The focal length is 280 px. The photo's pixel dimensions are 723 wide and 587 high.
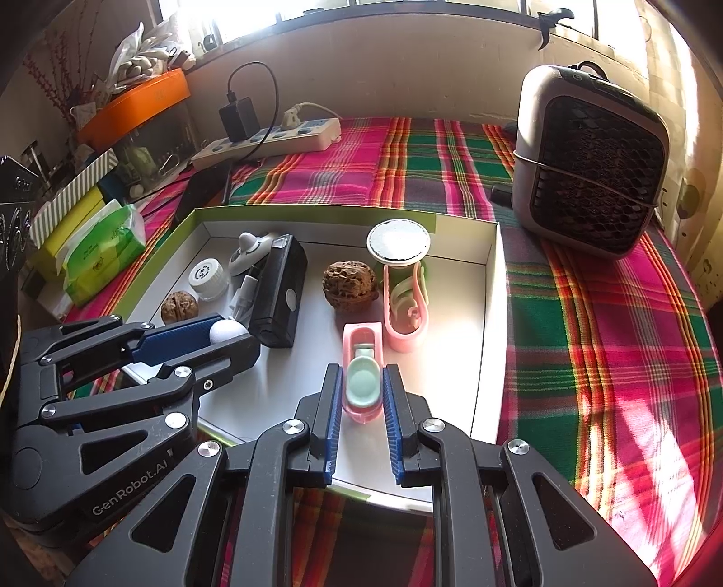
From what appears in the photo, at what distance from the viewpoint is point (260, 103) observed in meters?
0.412

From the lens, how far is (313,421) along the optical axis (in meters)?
0.084

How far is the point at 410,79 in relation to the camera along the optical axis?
13.52 inches

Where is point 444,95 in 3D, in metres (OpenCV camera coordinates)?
(0.140, -0.343, 0.351)

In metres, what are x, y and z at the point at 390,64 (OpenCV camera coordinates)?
(0.050, -0.390, 0.328)

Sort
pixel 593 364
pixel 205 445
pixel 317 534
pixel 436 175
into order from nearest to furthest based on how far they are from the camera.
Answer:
pixel 205 445
pixel 317 534
pixel 593 364
pixel 436 175

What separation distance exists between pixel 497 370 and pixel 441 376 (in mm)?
38

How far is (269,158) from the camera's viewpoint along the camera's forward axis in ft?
1.091

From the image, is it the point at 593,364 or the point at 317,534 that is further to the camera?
the point at 593,364

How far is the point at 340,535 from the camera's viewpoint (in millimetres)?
91

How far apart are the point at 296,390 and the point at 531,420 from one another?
12.1 centimetres

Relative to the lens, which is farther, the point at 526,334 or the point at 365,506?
the point at 526,334

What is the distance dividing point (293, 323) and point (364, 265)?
0.050 metres

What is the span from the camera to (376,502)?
7.2cm

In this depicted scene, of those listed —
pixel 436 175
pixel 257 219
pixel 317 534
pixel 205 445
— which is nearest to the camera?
pixel 205 445

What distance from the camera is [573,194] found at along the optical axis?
5.24 inches

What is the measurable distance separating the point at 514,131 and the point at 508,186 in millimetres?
177

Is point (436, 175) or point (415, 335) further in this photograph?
point (436, 175)

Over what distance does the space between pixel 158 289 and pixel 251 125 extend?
0.312 metres

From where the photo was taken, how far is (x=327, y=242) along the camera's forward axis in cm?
19.4

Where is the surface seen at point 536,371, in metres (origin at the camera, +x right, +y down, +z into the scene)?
(0.094, 0.036, 0.123)

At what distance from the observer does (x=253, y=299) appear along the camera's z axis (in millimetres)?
168

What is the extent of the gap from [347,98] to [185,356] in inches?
19.00
